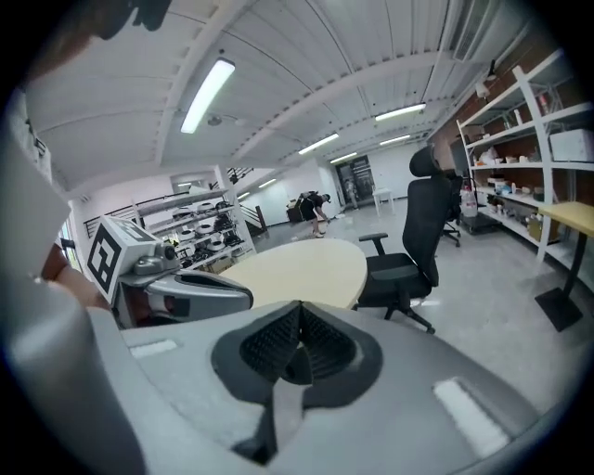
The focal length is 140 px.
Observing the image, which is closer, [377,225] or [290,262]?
[290,262]

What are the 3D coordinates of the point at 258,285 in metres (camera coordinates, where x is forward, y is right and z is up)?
(0.624, -0.201, -0.247)

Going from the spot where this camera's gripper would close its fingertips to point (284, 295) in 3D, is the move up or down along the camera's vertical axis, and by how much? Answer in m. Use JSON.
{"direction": "down", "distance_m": 0.181}

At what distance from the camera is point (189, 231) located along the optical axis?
6.759 feet

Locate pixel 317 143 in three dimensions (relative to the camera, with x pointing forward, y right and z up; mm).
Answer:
(3059, 410, 2190)

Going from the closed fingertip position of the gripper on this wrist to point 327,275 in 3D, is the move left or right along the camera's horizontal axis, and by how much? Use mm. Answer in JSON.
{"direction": "right", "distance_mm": 113}

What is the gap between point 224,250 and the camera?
2522 millimetres

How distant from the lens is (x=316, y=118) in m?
2.553

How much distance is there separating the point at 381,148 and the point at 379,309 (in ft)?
19.531

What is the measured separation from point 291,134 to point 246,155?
48.86 inches

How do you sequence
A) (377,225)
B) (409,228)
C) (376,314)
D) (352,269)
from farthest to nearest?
1. (377,225)
2. (376,314)
3. (409,228)
4. (352,269)

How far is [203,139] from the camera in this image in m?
2.009

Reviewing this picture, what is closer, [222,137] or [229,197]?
[222,137]

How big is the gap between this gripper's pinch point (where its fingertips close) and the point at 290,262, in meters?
0.706

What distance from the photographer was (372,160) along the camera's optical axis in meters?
4.897

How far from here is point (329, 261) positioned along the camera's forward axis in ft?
2.171

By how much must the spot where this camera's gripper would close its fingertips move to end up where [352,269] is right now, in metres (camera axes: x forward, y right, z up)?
(0.420, 0.210, -0.091)

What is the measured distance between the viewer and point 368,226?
3.329m

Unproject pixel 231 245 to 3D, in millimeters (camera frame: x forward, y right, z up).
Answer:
(2673, -1414, -250)

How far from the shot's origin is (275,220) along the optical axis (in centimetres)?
544.1

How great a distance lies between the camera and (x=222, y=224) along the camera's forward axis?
2.508 m

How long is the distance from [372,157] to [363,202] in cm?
190.2

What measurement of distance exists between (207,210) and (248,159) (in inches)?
81.69

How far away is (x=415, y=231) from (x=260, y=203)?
212.30 inches

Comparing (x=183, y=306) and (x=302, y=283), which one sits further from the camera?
(x=302, y=283)

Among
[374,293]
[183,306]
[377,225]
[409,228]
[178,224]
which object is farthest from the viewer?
[377,225]

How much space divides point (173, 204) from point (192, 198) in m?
0.376
